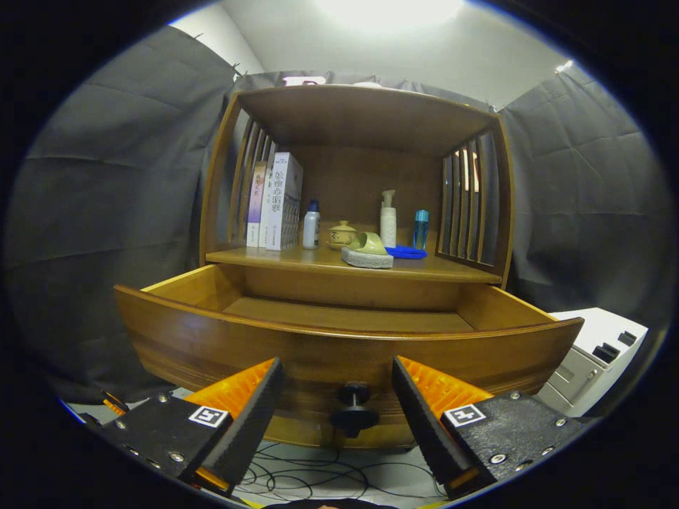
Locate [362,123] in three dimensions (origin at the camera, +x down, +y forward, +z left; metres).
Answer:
(-0.371, 0.482, -0.057)

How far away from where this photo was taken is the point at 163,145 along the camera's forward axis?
0.681 metres

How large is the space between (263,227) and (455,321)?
1.606ft

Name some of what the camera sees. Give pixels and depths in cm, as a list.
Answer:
- open drawer (345, 346): 14.9 cm

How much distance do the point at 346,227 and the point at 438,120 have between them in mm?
387

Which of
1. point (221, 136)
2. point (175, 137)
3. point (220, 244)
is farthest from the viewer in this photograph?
point (175, 137)

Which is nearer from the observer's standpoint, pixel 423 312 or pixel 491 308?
pixel 491 308

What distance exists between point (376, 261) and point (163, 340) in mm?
313

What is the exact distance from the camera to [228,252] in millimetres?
406

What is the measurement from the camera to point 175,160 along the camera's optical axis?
75.7cm

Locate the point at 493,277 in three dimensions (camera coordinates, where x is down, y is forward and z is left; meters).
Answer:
(0.044, 0.350, -0.278)

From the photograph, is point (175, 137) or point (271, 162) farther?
point (175, 137)

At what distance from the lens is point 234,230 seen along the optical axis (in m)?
0.463

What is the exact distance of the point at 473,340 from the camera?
14.5 cm

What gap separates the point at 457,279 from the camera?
0.351 metres

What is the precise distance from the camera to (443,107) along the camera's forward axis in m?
0.343

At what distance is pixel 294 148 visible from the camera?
660 millimetres

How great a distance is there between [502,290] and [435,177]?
0.483m
